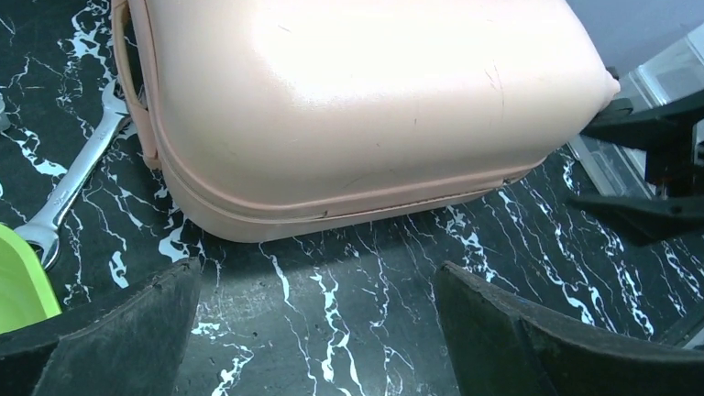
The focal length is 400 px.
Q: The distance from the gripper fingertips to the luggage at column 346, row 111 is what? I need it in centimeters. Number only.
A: 12.8
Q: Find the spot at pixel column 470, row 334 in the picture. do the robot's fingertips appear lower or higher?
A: higher
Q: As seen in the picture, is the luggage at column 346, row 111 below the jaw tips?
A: nope
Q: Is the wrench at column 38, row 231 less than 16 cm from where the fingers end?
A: nope
